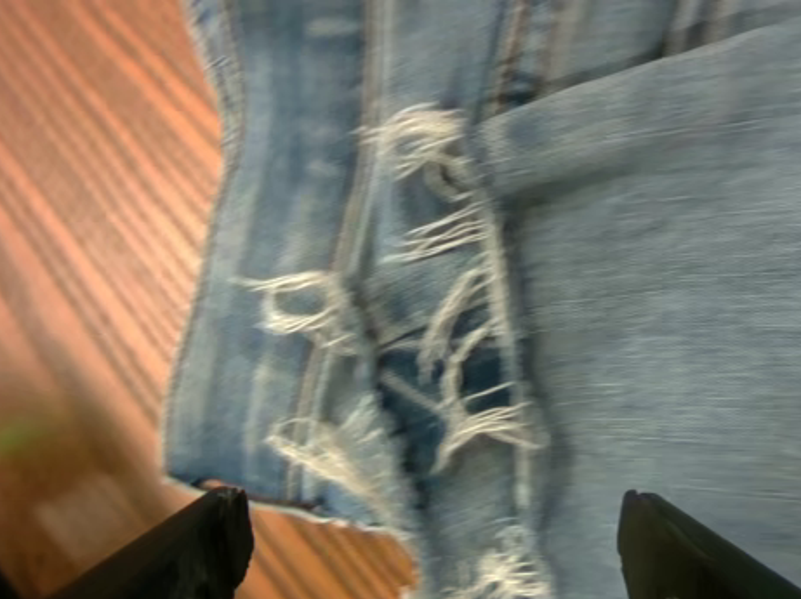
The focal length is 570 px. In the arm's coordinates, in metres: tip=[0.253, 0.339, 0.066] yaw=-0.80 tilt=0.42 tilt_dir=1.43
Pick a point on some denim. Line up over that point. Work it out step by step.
Denim: pixel (600, 271)
Spot straight below the gripper: (502, 404)
Gap right in the image ≈ 0.026 m
Gap up in the image ≈ 0.040 m
Image right, in the arm's axes = (cos(yaw), sin(yaw)) = (cos(-0.80), sin(-0.80)) = (0.697, -0.717)
Image up, in the arm's axes = (-sin(yaw), cos(yaw)) = (0.717, 0.697)
Move = gap right × image right + gap up × image up = 0.026 × (0.697, -0.717) + 0.040 × (0.717, 0.697) = (0.047, 0.009) m
New position = tip + move = (0.253, 0.339) + (0.047, 0.009) = (0.300, 0.348) m
Length of the move = √(0.047² + 0.009²) = 0.048 m
Already lined up (within 0.02 m)? 0.048 ≥ 0.02, so no
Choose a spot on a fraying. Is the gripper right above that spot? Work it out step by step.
Fraying: pixel (322, 323)
Spot straight below the gripper: (502, 404)
Gap right in the image ≈ -0.059 m
Gap up in the image ≈ 0.022 m
Image right, in the arm's axes = (cos(yaw), sin(yaw)) = (cos(-0.80), sin(-0.80)) = (0.697, -0.717)
Image up, in the arm's axes = (-sin(yaw), cos(yaw)) = (0.717, 0.697)
Move = gap right × image right + gap up × image up = -0.059 × (0.697, -0.717) + 0.022 × (0.717, 0.697) = (-0.025, 0.058) m
New position = tip + move = (0.253, 0.339) + (-0.025, 0.058) = (0.228, 0.397) m
Length of the move = √((-0.025)² + 0.058²) = 0.063 m
Lined up (within 0.02 m)? 0.063 ≥ 0.02, so no
